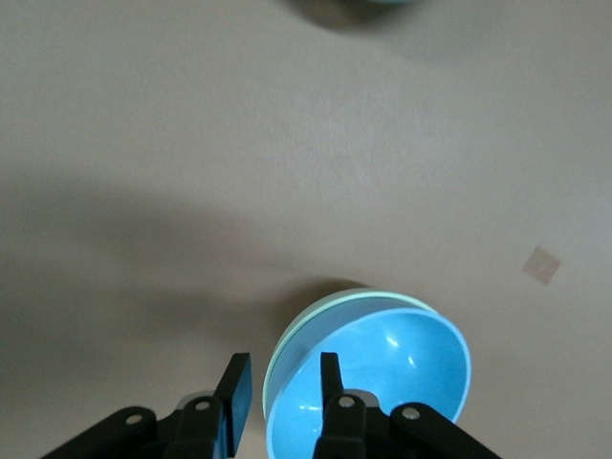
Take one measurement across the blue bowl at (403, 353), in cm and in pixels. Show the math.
True size ≈ 12.2 cm
Edge pixels: (263, 391), (464, 339)
Size in pixels = √((464 - 263)² + (391 - 339)²) = 208 px
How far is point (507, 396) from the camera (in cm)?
30.8
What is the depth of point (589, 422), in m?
0.328
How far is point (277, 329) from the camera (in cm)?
26.4
